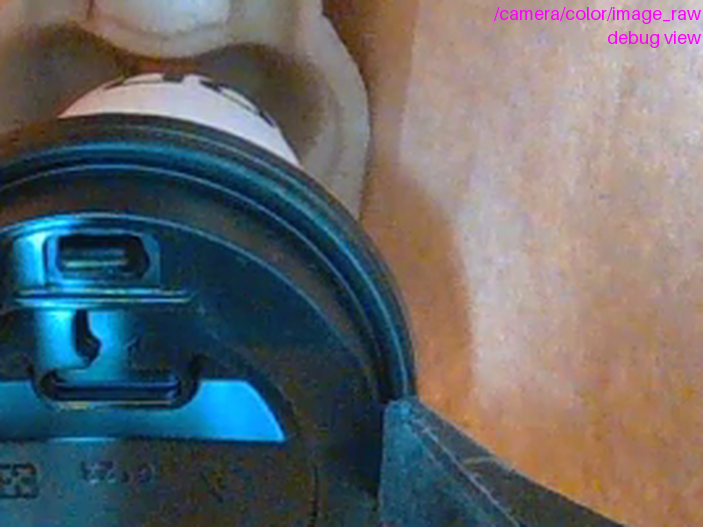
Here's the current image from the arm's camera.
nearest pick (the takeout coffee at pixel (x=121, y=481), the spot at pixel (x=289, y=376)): takeout coffee at pixel (x=121, y=481)
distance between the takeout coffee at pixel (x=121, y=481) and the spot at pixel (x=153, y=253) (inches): 1.4
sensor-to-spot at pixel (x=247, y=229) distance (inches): 5.4
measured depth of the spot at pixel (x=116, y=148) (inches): 5.4
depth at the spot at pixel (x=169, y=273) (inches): 5.3
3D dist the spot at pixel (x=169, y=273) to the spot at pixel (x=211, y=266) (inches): 0.2
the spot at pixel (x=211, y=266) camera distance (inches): 5.2
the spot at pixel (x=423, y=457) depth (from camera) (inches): 5.1
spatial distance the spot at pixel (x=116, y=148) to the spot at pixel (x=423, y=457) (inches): 2.2
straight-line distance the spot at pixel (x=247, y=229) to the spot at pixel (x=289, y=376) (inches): 0.8
